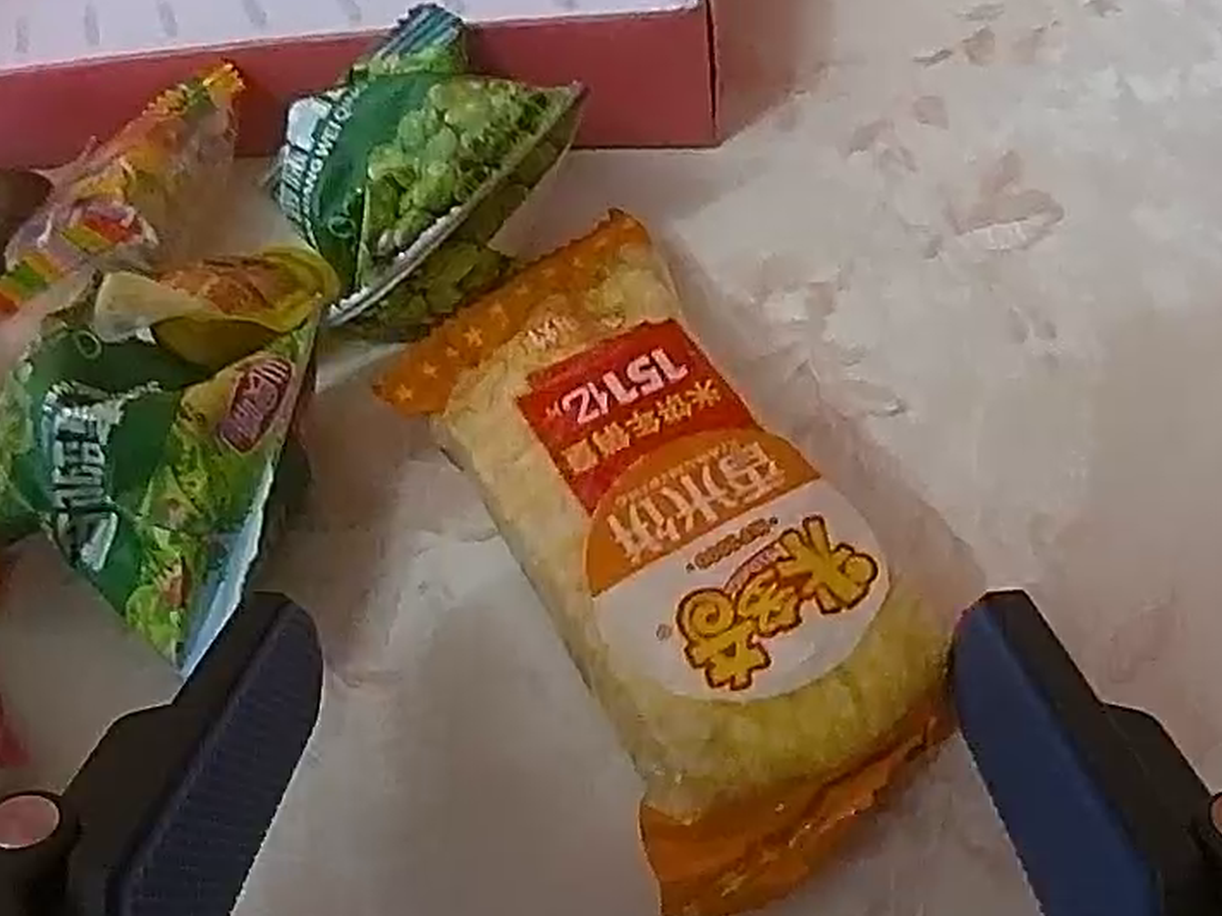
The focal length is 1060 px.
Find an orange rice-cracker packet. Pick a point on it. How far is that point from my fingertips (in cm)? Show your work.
Where the fingertips would meet: pixel (648, 616), depth ≈ 12.9 cm
Orange rice-cracker packet: pixel (727, 604), depth ≈ 11.6 cm
Ahead = object depth - fingertip depth = 11.6 - 12.9 = -1.3 cm
Right of the fingertips ≈ 0.9 cm
Down from the fingertips ≈ -0.5 cm
Straight-line distance = √(ahead² + right² + down²) = √((-1.3)² + 0.9² + (-0.5)²) = 1.7 cm
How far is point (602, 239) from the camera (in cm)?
16.6
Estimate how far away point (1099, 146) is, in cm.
19.0
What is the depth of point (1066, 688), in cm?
9.0
